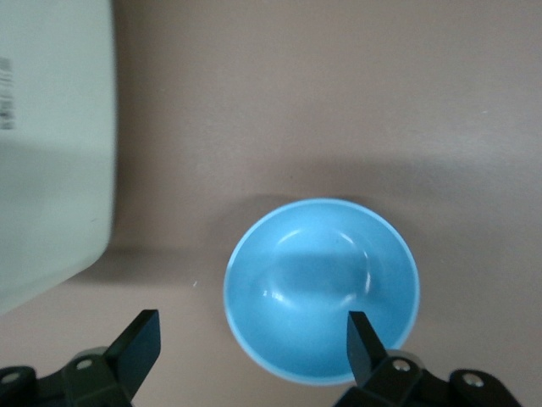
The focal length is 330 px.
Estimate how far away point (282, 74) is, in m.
0.254
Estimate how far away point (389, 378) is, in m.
0.099
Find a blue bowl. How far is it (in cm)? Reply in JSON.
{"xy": [320, 259], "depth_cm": 26.5}
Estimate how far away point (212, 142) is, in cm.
26.3
